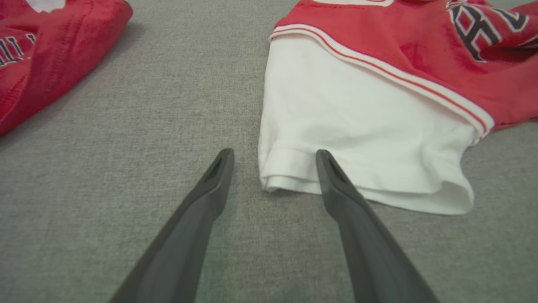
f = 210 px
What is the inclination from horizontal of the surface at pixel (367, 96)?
21°
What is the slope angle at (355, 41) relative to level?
4°
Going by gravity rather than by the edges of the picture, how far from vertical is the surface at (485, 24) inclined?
31°
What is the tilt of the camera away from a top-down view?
28°
